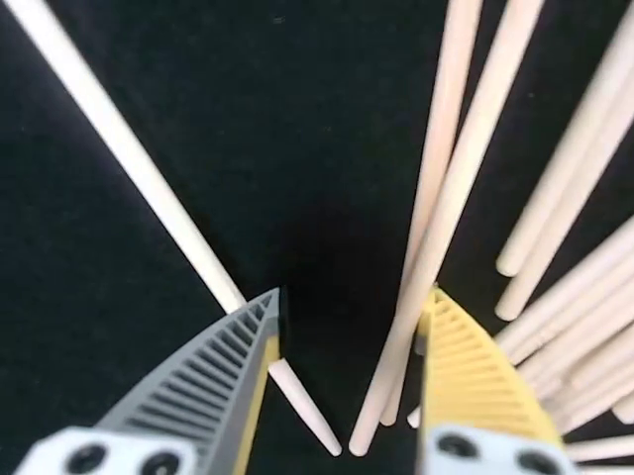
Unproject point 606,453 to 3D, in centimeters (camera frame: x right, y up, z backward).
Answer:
(10.1, -7.5, -15.0)

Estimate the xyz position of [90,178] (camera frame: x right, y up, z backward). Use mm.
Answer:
(-54, 13, -114)

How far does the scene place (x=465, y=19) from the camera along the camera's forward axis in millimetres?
89

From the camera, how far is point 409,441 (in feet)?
0.542

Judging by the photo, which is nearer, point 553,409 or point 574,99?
point 574,99

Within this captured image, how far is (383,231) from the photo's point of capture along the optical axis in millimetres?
119

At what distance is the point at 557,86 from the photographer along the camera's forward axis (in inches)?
3.77

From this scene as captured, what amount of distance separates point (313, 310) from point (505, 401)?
6.1cm

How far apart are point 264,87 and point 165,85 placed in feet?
0.072

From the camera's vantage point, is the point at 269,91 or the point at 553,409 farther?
the point at 553,409

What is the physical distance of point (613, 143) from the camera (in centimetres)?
9.7

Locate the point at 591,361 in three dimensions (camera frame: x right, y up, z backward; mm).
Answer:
(80, -36, -126)

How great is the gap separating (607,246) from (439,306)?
42 millimetres

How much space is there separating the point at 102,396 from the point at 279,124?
0.384 ft

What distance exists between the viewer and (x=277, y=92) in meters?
0.101

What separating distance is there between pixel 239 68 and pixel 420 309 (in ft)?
0.239

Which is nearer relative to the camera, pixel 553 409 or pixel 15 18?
pixel 15 18

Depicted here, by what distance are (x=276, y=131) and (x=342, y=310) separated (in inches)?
2.27

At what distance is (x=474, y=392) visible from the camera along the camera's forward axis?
0.289ft

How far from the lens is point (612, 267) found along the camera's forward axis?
0.110m

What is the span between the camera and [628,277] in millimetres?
111
